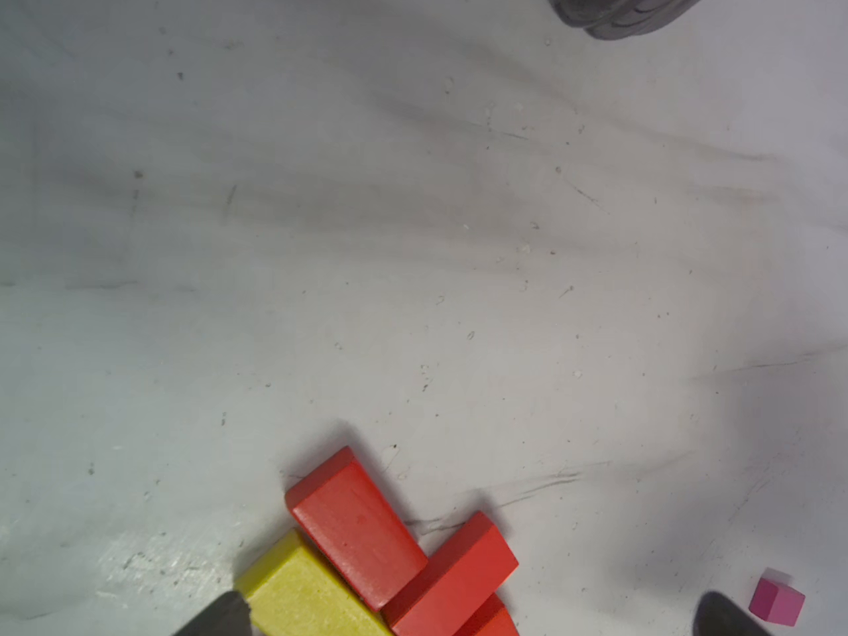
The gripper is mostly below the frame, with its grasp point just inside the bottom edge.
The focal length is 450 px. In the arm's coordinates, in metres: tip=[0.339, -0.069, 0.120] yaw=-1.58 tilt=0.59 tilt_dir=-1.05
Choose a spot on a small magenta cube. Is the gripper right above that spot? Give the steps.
Small magenta cube: at (778, 599)
Spot straight below the gripper: (361, 468)
Offset right in the picture ~ 0.346 m
Offset up in the picture ~ -0.185 m
Picture right, in the arm's axes = (cos(yaw), sin(yaw)) = (cos(-1.58), sin(-1.58)) = (-0.009, -1.000)
Picture up, in the arm's axes = (-sin(yaw), cos(yaw)) = (1.000, -0.009)
Move = offset right * picture right + offset up * picture up = 0.346 * (-0.009, -1.000) + (-0.185) * (1.000, -0.009) = (-0.188, -0.344) m
New position = tip + move = (0.339, -0.069) + (-0.188, -0.344) = (0.151, -0.413) m
Distance to move = sqrt((-0.188)**2 + (-0.344)**2) = 0.392 m
Lined up (within 0.02 m)? 0.392 >= 0.02, so no
